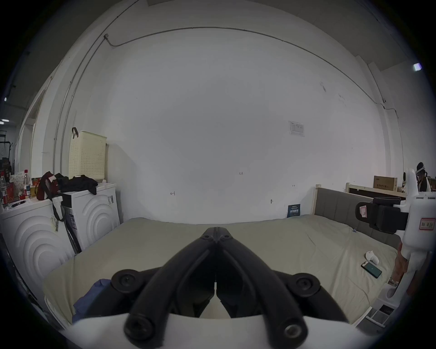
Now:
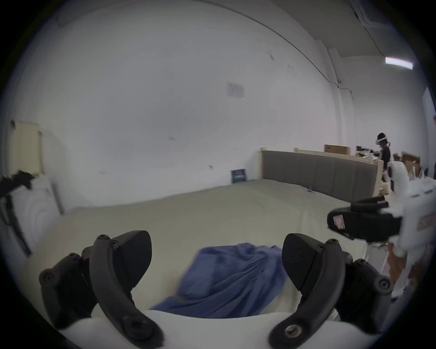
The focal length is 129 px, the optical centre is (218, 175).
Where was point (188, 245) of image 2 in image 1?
hidden
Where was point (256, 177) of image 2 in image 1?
[308, 213]
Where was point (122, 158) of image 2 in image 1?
[194, 185]
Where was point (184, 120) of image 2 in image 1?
[252, 157]
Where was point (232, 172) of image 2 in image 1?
[289, 206]
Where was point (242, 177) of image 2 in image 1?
[297, 212]
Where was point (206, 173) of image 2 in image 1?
[267, 206]
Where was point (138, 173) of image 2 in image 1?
[207, 201]
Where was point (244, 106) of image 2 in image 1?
[303, 144]
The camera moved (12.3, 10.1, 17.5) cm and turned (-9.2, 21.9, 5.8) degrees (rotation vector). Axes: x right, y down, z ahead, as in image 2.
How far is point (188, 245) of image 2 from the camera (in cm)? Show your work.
Match in image 1: hidden, so can't triangulate
Estimated depth ≈ 44.7 cm
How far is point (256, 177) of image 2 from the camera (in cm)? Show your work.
Match in image 1: (308, 213)
Lens distortion: too large to triangulate
Estimated depth ≈ 148.5 cm
